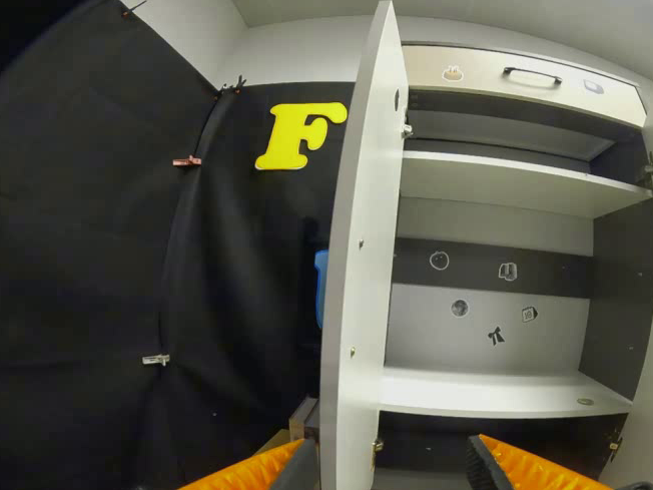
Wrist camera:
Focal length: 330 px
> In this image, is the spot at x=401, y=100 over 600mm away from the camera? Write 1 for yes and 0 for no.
0
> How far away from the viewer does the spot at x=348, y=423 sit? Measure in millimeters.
The camera is 227mm from the spot at x=348, y=423.
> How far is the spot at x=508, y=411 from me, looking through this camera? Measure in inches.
14.4in or so.
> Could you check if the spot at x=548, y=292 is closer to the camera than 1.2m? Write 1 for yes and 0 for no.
1
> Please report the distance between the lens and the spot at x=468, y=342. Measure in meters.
0.644m or so.
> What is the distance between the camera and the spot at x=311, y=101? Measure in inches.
Somewhere near 41.0in.
